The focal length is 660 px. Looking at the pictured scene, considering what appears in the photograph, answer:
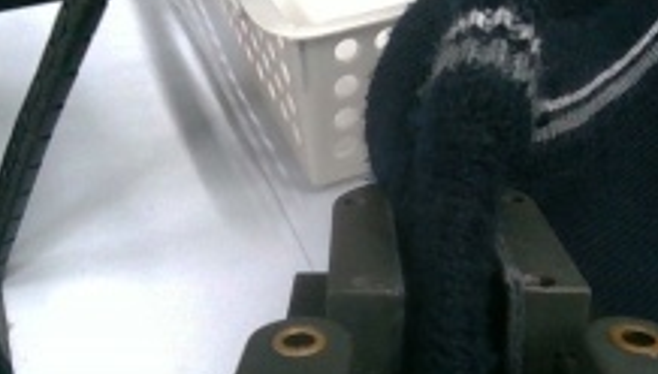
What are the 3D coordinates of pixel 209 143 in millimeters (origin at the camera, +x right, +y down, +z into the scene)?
(-51, -19, 288)

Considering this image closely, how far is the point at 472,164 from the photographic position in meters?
0.093

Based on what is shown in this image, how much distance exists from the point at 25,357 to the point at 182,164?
0.096 m

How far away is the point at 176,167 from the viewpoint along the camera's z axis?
27.9 centimetres

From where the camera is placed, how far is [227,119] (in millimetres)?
298

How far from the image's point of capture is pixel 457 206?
92mm

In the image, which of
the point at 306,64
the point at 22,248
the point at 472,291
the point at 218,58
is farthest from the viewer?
the point at 218,58

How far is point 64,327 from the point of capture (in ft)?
0.754

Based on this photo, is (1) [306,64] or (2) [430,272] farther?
(1) [306,64]

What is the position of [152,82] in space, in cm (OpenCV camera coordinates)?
(-8.3, -4.9, 31.5)

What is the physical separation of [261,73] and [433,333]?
0.708 feet

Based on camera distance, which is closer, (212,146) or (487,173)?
(487,173)

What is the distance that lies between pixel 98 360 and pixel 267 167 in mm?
101

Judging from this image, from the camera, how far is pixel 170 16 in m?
0.350

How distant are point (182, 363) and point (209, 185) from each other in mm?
79

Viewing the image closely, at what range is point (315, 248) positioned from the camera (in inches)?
9.82

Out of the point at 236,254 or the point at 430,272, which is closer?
the point at 430,272

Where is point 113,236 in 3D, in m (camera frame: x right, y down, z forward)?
(-0.082, 0.019, 0.255)

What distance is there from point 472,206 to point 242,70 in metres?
0.244

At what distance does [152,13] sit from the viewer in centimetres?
35.3

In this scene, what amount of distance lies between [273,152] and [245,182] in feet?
0.065

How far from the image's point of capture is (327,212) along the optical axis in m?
0.261

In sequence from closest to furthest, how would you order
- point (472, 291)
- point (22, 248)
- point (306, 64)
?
point (472, 291), point (306, 64), point (22, 248)
